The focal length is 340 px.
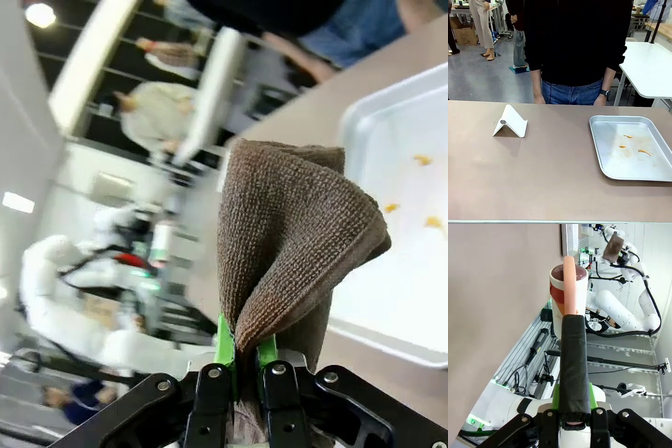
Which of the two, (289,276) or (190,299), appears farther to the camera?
(190,299)

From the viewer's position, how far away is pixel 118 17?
5.221 m

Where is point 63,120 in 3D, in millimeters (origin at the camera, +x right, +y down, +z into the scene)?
(-2713, -1747, 5183)

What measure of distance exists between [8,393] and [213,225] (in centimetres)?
416.6

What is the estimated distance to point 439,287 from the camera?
31.0 cm

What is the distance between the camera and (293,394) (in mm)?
89

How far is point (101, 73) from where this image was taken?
5542 mm

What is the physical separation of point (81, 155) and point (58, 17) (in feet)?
8.739

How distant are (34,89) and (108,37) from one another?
2.638 metres

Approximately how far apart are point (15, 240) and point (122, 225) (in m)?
4.173

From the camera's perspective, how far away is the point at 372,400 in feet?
0.273

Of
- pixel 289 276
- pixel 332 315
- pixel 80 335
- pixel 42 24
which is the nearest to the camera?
pixel 289 276

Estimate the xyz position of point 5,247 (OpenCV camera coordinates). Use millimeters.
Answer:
(-2946, 307, 3963)

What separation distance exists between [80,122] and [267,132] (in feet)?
18.440

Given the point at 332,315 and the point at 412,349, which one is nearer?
the point at 412,349

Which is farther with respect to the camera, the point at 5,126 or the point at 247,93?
the point at 247,93

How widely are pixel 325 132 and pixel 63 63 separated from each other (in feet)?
19.462

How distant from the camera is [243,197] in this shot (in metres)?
0.123

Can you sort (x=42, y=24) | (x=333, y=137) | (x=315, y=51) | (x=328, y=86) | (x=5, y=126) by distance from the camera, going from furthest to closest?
(x=42, y=24) → (x=5, y=126) → (x=315, y=51) → (x=328, y=86) → (x=333, y=137)

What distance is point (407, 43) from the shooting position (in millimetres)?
444

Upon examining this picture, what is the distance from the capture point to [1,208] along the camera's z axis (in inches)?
137.38

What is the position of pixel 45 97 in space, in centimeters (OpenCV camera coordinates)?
(-227.0, -160.5, 372.5)

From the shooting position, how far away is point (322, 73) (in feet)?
2.775
